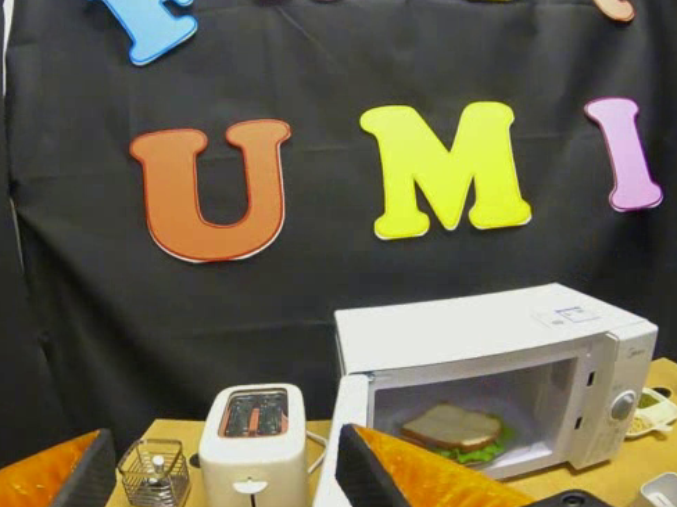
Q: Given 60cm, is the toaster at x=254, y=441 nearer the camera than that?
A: Yes.
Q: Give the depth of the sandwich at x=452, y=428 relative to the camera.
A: 54cm.
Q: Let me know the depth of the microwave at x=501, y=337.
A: 49cm.
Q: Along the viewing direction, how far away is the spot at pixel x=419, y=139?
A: 86cm.
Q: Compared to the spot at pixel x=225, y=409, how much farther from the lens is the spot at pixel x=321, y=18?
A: 30cm.
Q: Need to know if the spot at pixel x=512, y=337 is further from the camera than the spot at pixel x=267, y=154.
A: No.
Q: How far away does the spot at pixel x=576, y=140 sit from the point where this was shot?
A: 86cm.
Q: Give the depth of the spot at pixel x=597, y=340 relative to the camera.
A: 47cm.
